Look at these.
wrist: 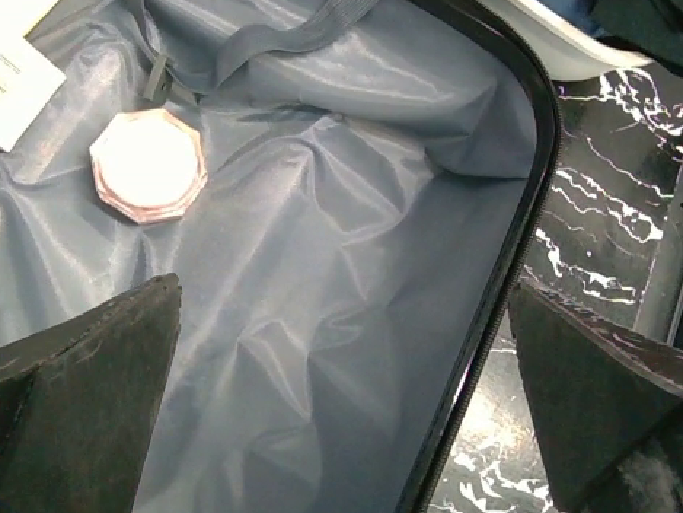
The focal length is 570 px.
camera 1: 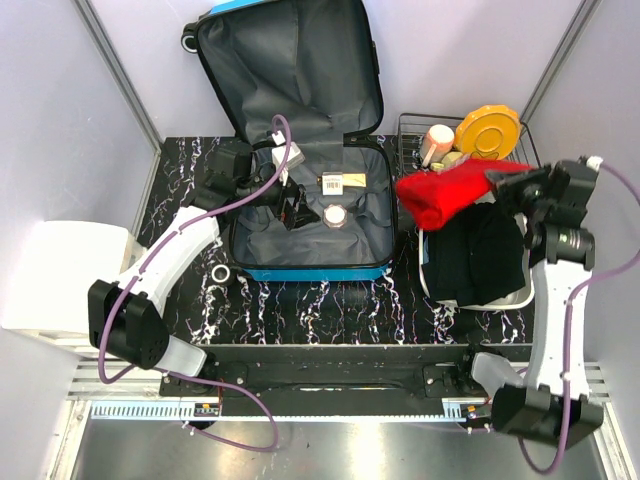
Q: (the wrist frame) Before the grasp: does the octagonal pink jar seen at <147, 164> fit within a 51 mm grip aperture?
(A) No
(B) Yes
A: A
